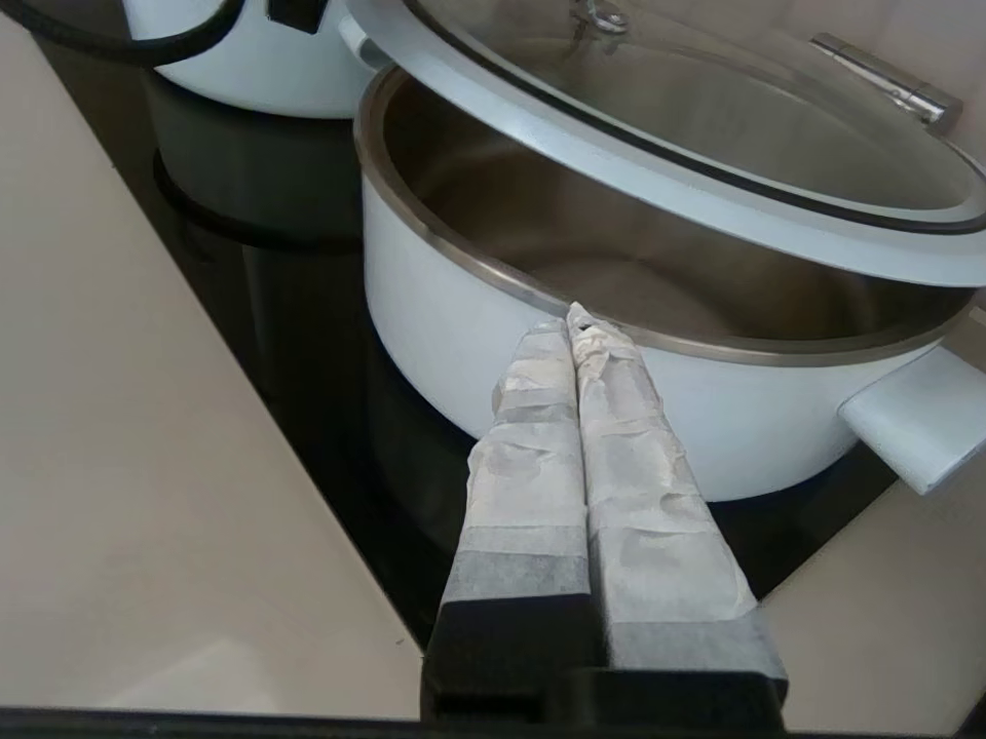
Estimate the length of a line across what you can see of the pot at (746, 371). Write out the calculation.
Actual span ≈ 26.6 cm
Opposite edges: (365, 224), (966, 456)
Span in pixels = √((966 − 365)² + (456 − 224)²) = 644 px
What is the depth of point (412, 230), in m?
0.268
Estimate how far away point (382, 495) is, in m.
0.291
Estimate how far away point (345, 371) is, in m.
0.339
